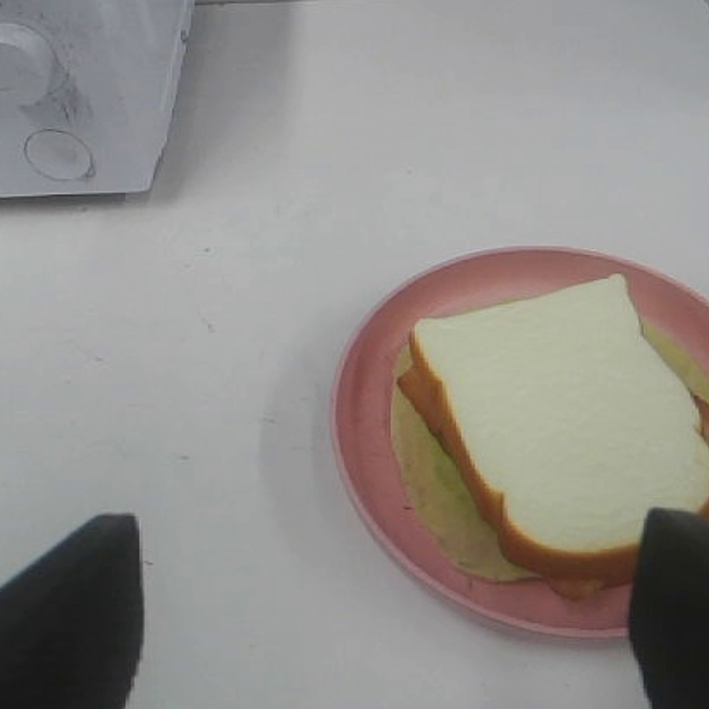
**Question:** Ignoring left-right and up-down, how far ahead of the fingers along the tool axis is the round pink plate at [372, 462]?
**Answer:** Approximately 25.6 cm

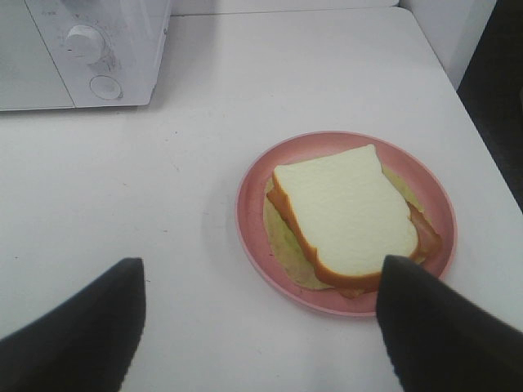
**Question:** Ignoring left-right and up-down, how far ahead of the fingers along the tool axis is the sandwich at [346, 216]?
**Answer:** Approximately 22.3 cm

